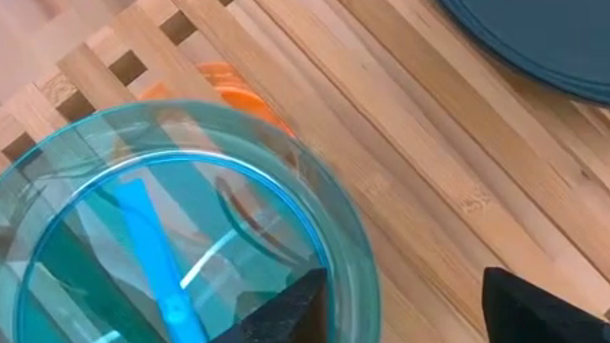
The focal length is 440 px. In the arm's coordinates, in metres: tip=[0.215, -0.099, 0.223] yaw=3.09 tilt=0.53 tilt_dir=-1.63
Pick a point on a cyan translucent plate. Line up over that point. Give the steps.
Cyan translucent plate: at (166, 212)
Going straight down, the gripper lands at: (394, 285)
Error right in the picture: about -0.093 m
Error up in the picture: about 0.029 m
Picture right, in the arm's axes = (cos(yaw), sin(yaw)) = (cos(3.09), sin(3.09)) = (-0.999, 0.052)
Picture up, in the arm's axes = (-sin(yaw), cos(yaw)) = (-0.052, -0.999)
Move = error right * picture right + error up * picture up = -0.093 * (-0.999, 0.052) + 0.029 * (-0.052, -0.999) = (0.091, -0.034) m
Target = tip + move = (0.215, -0.099) + (0.091, -0.034) = (0.306, -0.133) m
Length of the move = sqrt(0.091^2 + (-0.034)^2) = 0.097 m
Lined up before moving (within 0.02 m)? 0.097 >= 0.02, so no
